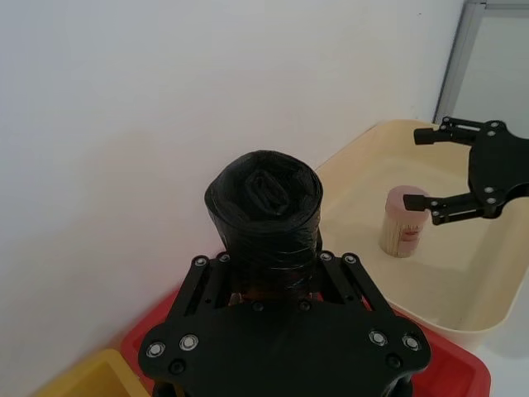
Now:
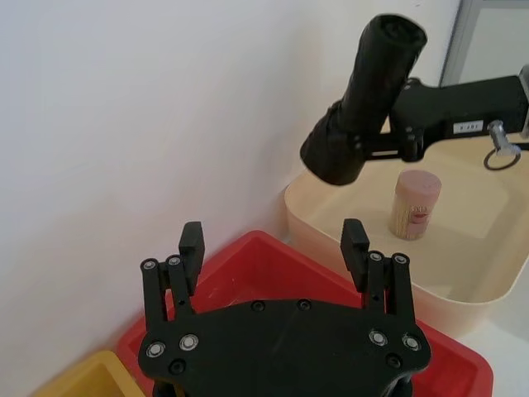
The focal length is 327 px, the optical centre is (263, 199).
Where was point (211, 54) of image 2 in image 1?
[219, 61]
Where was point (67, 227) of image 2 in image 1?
[77, 227]
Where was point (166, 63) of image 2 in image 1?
[176, 69]
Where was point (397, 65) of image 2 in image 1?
moved
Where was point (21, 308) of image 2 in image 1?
[31, 305]
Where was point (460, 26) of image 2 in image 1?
[460, 37]
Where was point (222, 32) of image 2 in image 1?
[230, 41]
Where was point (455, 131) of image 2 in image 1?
moved
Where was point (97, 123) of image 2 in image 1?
[109, 126]
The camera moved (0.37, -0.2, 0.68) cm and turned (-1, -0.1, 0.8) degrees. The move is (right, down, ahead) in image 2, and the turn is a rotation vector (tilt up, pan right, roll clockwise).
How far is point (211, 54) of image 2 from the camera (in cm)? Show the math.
Match in image 1: (219, 61)
Lens distortion: small
Corrected for the turn = (219, 61) rotated by (1, 0.1, -0.8) degrees = (217, 55)
Shift in x = 217 − 211 = 6 px, too small to triangulate
Estimated depth ≈ 24.8 cm
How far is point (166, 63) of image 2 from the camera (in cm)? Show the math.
Match in image 1: (176, 69)
Lens distortion: small
Corrected for the turn = (176, 69) rotated by (1, 0.1, -0.8) degrees = (174, 64)
Shift in x = 174 − 166 = 8 px, too small to triangulate
Estimated depth ≈ 22.3 cm
